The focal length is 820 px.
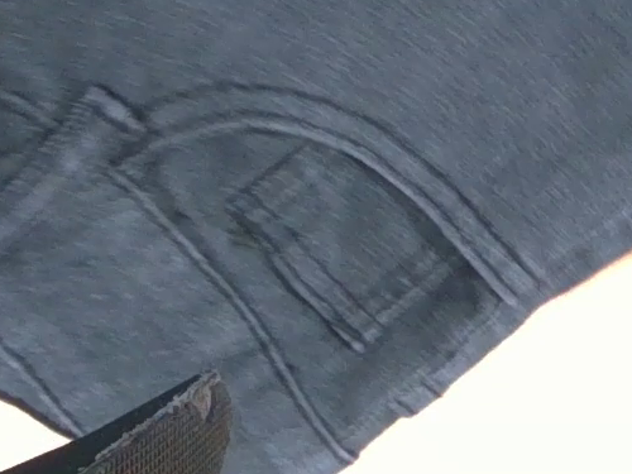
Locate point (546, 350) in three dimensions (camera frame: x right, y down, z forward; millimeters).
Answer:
(69, 34, 239)

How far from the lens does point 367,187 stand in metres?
0.213

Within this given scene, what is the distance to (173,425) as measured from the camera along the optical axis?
0.415ft

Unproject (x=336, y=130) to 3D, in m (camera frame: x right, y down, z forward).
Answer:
(0.006, -0.026, 0.207)

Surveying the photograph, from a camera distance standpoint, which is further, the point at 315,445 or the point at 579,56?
the point at 315,445

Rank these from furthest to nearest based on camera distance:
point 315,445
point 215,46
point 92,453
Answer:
1. point 315,445
2. point 215,46
3. point 92,453

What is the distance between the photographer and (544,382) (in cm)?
24.4

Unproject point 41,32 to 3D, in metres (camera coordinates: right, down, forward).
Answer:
(-0.059, -0.044, 0.197)

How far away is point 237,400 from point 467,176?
8.9 centimetres

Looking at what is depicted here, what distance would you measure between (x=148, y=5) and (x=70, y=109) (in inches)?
1.20

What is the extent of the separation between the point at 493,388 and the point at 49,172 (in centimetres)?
13.5

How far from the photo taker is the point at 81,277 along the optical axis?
8.75 inches

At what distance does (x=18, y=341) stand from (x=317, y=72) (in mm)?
106

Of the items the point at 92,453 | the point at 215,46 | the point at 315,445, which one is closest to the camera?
the point at 92,453

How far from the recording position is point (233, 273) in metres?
0.221

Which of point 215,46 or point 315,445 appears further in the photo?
point 315,445

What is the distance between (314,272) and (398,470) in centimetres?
7.7

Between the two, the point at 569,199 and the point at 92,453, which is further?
the point at 569,199

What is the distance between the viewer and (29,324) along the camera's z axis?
0.747ft

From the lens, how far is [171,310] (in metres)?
0.226

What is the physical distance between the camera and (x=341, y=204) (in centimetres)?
21.4

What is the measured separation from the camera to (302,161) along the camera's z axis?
0.210 meters

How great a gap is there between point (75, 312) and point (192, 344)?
0.030 metres
